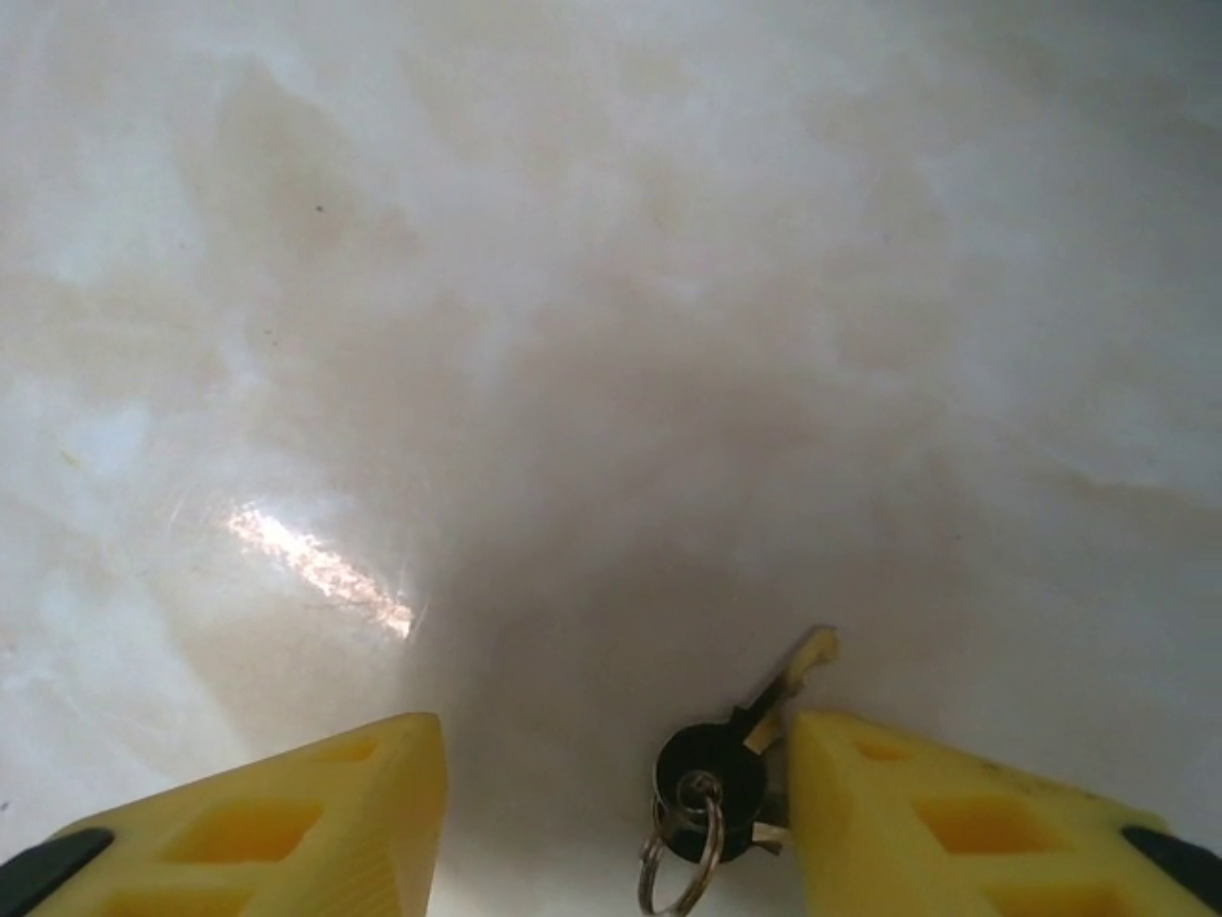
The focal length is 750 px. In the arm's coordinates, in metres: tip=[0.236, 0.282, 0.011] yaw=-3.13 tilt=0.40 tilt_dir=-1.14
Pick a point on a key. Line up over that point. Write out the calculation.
Key: at (749, 742)
Going straight down, the gripper lands at: (620, 739)
Gap right in the picture ≈ 0.016 m
Gap up in the picture ≈ 0.001 m
Picture right, in the arm's axes = (cos(yaw), sin(yaw)) = (cos(-3.13), sin(-3.13)) = (-1.000, -0.012)
Picture up, in the arm's axes = (-sin(yaw), cos(yaw)) = (0.012, -1.000)
Move = gap right × picture right + gap up × picture up = 0.016 × (-1.000, -0.012) + 0.001 × (0.012, -1.000) = (-0.016, -0.001) m
Goal = tip + move = (0.236, 0.282) + (-0.016, -0.001) = (0.220, 0.281) m
Length of the move = √((-0.016)² + (-0.001)²) = 0.016 m
Lined up before the move (within 0.02 m)? 0.016 < 0.02, so yes
